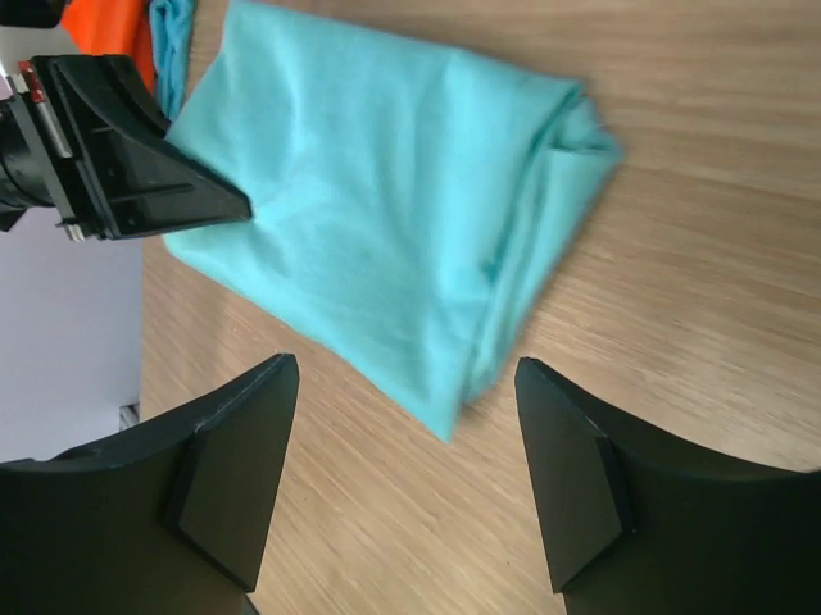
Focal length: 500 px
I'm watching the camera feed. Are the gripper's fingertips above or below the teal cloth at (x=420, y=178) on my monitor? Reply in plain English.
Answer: The gripper's fingertips appear below the teal cloth at (x=420, y=178) in the 2D image.
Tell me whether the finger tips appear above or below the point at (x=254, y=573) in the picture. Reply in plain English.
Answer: In the picture, the finger tips are above the point at (x=254, y=573).
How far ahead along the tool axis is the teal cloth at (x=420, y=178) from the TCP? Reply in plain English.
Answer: The fingertips would come level with the teal cloth at (x=420, y=178) after a forward move of 135 millimetres.
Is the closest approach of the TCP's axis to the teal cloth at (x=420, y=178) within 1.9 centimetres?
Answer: no
